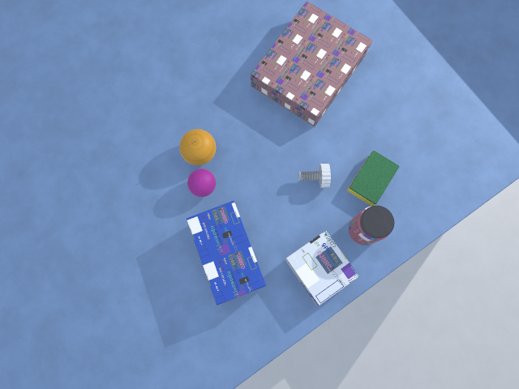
Point column 375, row 190 is how far from the camera? Roughly is fine.
Answer:
Around 33 inches.
Please tell me the depth of the box located at column 225, row 253 as seen from the camera. Roughly is fine.
Answer:
30 inches.
Which sits in front relative to the camera, point column 322, row 71 or the jar located at column 371, row 225?
Answer:
The jar located at column 371, row 225 sits closer.
Is point column 327, row 327 nearer to the point the photo was taken from than the ball located at column 201, row 182? Write 1 for yes and 0 for no.
Answer:
0
Point column 229, row 271 is how far from the camera? Roughly is fine.
Answer:
30 inches or so.
Figure out whether point column 465, row 51 or point column 320, row 302 is nearer the camera.
Answer:
The nearer one is point column 320, row 302.
Find the depth of point column 278, row 97. Roughly is fine.
Answer:
Around 34 inches.
How far do you reckon the ball located at column 201, row 182 is from the jar located at column 371, row 225? Roughly is fine.
Answer:
Roughly 13 inches.
